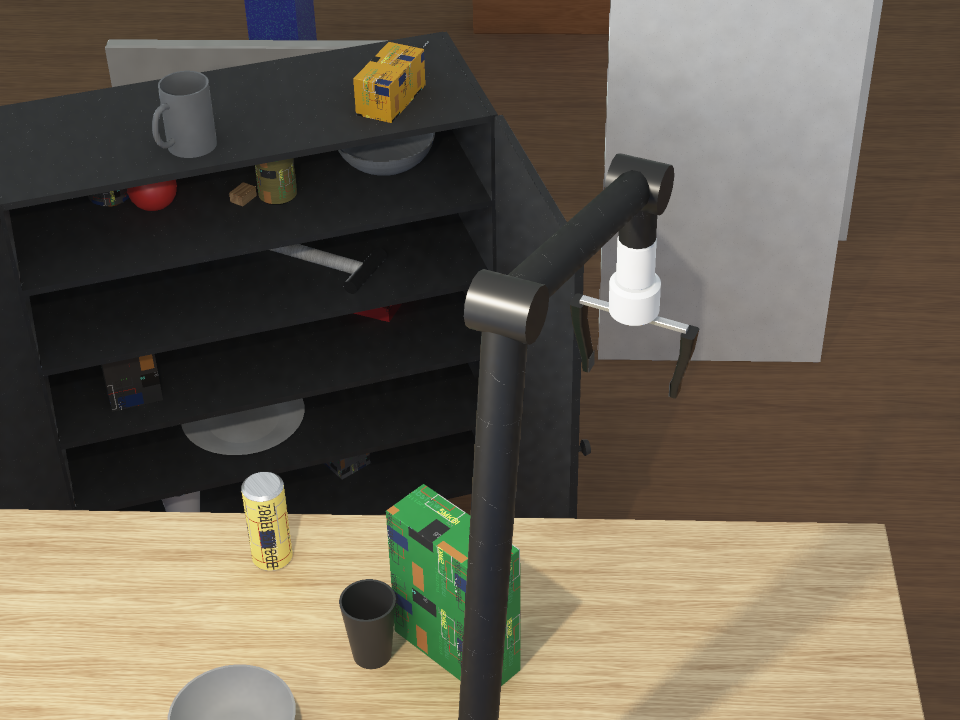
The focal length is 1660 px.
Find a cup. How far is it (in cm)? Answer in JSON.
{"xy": [369, 621], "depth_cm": 195.2}
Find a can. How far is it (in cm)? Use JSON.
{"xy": [267, 521], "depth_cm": 208.8}
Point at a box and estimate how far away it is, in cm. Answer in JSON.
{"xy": [440, 580], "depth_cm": 191.9}
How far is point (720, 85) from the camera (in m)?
3.112
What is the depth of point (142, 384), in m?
2.914
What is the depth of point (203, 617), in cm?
209.2
